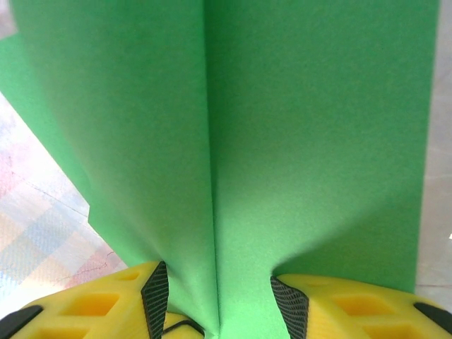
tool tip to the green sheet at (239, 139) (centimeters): 5.2
